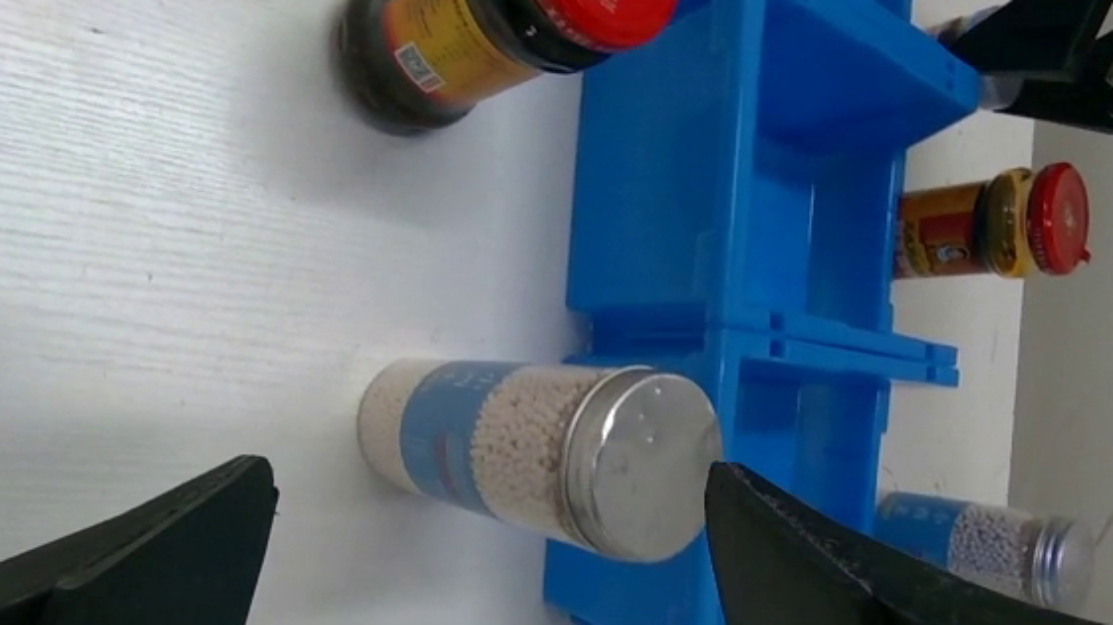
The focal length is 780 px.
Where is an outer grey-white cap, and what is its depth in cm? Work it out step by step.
Pixel: (643, 441)
Opposite edges: (618, 556), (663, 373)
Size in pixels = √((663 − 618)² + (556 − 373)²) = 188 px
Physical size ≈ 5.5 cm
Distance = focal length × physical size ÷ size in pixels = 780 × 5.5 ÷ 188 = 22.8 cm
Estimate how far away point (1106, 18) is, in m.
0.398
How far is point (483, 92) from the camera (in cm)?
29.1
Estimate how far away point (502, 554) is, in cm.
38.4
